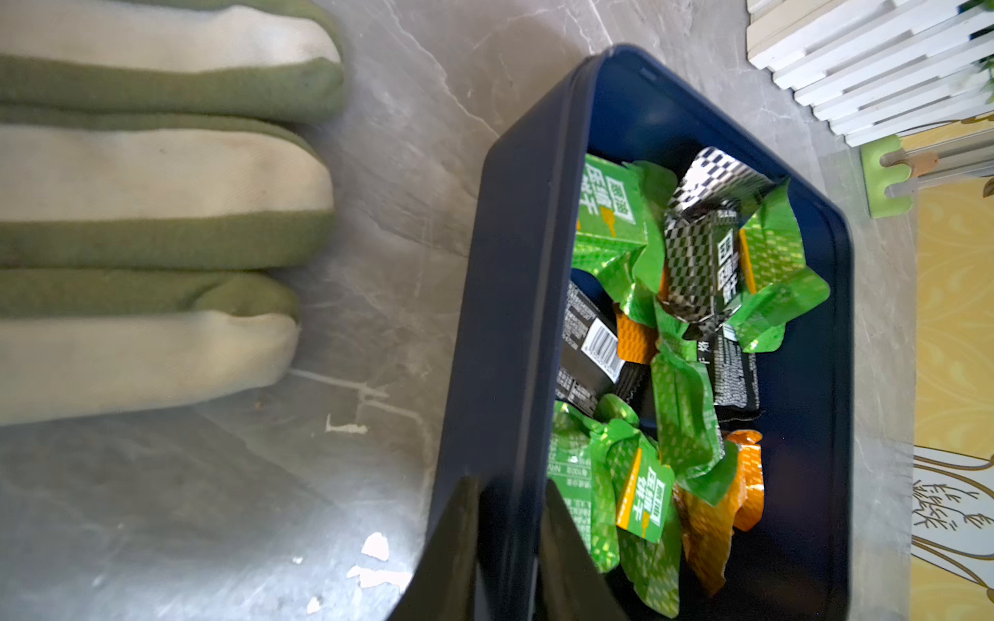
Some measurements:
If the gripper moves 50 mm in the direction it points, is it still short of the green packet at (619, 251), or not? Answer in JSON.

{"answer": true}

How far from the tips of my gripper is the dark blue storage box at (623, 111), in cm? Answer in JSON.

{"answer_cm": 12.7}

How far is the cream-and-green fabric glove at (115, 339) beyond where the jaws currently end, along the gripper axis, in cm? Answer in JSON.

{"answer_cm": 0.6}

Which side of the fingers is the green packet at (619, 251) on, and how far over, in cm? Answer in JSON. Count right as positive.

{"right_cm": 4.7}

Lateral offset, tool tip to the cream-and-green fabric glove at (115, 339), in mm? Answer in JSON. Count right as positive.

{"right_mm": -90}

